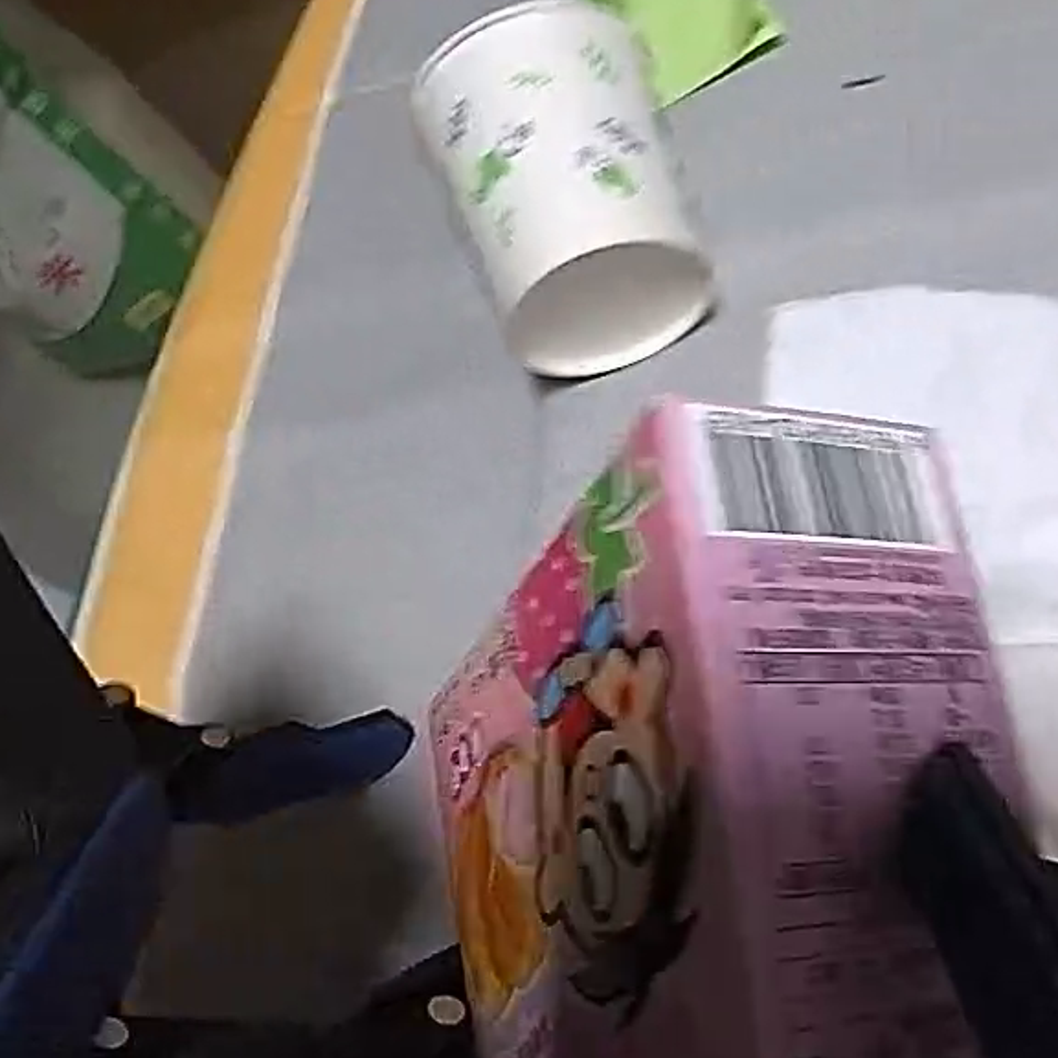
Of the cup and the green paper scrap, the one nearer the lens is the cup.
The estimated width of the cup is 55 millimeters.
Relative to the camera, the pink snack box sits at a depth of 109 millimeters.
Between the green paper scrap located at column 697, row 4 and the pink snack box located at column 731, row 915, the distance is 314 millimeters.
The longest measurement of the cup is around 101 millimeters.
